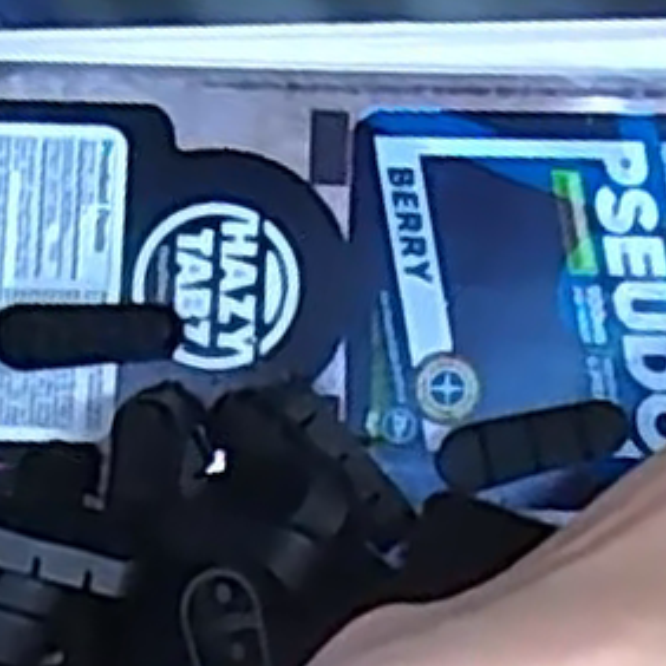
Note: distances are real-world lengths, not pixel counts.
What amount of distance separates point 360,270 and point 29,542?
0.111 meters

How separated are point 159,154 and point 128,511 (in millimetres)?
96

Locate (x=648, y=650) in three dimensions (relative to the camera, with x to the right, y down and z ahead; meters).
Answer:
(0.049, 0.050, 0.259)

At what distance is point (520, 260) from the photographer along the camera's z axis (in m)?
0.426

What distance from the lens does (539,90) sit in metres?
0.430

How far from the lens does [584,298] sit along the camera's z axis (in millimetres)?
424

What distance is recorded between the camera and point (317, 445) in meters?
0.407

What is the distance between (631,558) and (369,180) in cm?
17.6

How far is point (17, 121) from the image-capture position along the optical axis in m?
0.431

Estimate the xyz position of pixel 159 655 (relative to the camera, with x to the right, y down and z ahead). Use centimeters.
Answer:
(-3.7, 6.9, 35.6)

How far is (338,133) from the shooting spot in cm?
43.0

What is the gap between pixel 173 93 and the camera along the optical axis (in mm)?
434

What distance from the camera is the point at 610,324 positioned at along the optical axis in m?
0.423

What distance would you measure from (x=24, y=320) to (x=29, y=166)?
1.65 inches

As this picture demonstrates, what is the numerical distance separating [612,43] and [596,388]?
0.306ft

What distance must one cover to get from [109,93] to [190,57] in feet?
0.078

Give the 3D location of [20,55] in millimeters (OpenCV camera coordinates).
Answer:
(-84, -75, 434)

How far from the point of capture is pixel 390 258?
427mm
